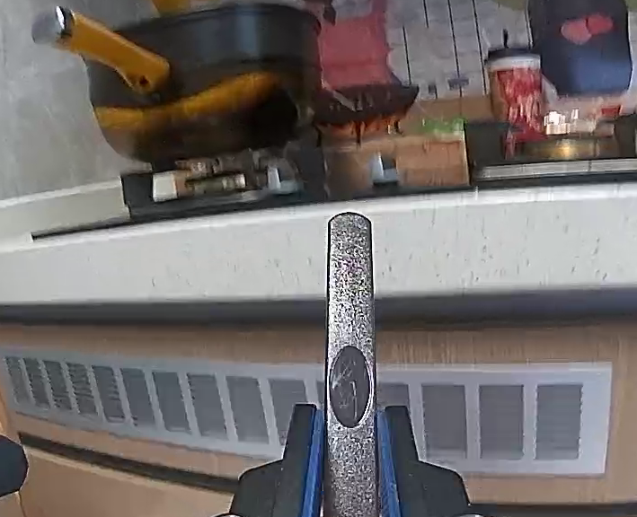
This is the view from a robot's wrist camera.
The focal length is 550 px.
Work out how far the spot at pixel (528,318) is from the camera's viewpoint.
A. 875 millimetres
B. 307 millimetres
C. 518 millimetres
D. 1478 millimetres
B
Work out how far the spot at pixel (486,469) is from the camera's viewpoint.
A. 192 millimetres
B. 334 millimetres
B
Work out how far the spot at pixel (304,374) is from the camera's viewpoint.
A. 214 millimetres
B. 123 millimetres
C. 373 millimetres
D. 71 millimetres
C
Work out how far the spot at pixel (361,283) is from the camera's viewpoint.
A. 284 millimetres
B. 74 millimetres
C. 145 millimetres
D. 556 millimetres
C
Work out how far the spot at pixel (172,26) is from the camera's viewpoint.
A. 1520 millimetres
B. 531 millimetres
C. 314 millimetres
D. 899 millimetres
B
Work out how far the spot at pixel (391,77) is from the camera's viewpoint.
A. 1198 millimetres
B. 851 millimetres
B
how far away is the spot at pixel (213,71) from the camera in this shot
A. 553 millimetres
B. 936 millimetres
A
